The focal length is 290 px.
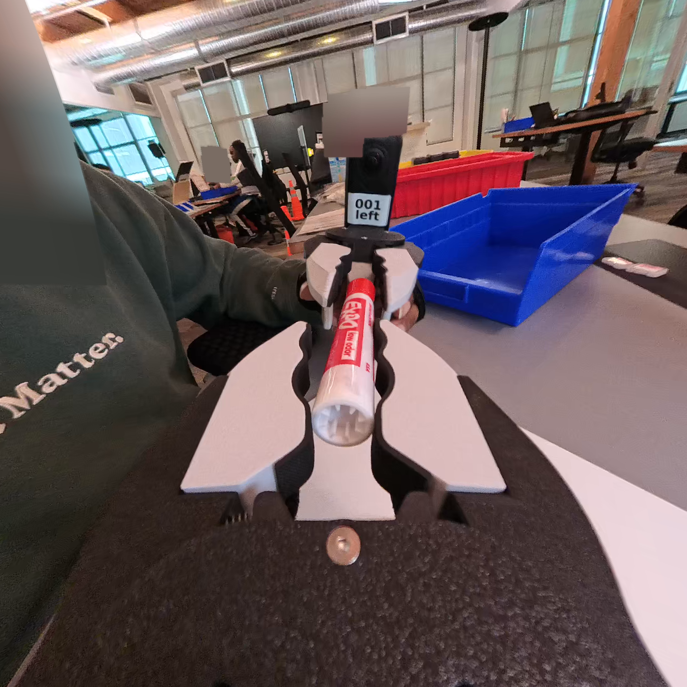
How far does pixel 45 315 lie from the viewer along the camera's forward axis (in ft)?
0.71

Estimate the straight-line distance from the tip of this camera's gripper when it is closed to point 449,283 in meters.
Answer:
0.27

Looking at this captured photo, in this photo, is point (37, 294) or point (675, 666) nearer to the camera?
point (675, 666)

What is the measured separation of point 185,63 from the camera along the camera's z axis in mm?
4480

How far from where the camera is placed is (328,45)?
4.96 m

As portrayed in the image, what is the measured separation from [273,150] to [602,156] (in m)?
4.40

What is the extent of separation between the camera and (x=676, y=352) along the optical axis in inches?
10.64

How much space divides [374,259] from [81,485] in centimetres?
27.5

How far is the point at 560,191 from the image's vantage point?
1.513 feet

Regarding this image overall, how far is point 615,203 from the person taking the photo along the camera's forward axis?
373 mm

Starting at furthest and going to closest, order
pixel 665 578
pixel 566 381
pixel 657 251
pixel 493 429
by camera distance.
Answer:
pixel 657 251 → pixel 566 381 → pixel 665 578 → pixel 493 429

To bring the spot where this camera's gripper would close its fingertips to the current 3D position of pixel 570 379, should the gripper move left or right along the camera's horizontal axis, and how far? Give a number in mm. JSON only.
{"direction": "right", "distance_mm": 209}

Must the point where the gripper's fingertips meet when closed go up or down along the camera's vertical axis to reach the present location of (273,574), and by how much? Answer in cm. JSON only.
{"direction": "down", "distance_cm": 4.5}

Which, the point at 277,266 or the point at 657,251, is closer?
the point at 277,266

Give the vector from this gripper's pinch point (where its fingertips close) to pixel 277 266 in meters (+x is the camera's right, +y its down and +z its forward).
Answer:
(-0.092, -0.100, 0.261)

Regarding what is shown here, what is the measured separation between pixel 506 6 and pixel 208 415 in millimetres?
6976

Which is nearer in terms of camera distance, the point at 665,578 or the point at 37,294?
the point at 665,578

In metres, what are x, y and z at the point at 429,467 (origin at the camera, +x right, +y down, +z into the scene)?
(0.020, 0.028, 0.066)

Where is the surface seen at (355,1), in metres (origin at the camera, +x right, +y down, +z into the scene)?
(0.172, -4.782, 4.027)

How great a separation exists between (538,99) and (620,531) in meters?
7.24

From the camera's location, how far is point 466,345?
332 millimetres

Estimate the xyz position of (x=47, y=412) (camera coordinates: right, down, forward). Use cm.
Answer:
(-20.7, 4.8, 20.1)

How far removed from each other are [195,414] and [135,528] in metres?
0.03

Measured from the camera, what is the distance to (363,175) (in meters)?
0.25

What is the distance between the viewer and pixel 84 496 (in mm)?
214

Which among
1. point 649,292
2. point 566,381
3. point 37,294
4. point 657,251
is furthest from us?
point 657,251

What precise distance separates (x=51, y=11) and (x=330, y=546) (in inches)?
228.56
